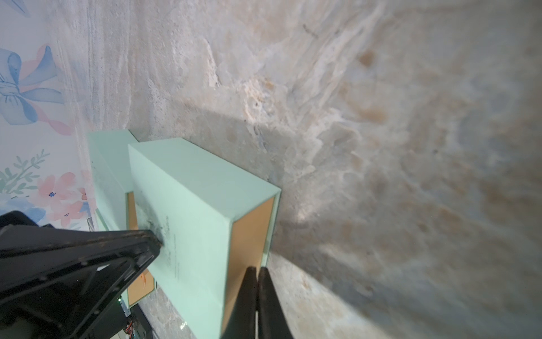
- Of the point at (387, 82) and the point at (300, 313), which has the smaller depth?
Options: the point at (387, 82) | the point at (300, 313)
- the point at (387, 82)
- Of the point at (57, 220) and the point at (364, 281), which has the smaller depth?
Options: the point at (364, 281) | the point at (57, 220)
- the point at (364, 281)
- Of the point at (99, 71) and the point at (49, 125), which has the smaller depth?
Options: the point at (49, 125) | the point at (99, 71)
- the point at (99, 71)
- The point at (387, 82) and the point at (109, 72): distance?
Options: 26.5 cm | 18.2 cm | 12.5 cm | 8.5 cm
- 26.5 cm
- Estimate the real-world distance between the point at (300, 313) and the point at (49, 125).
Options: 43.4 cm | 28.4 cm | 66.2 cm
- 66.2 cm
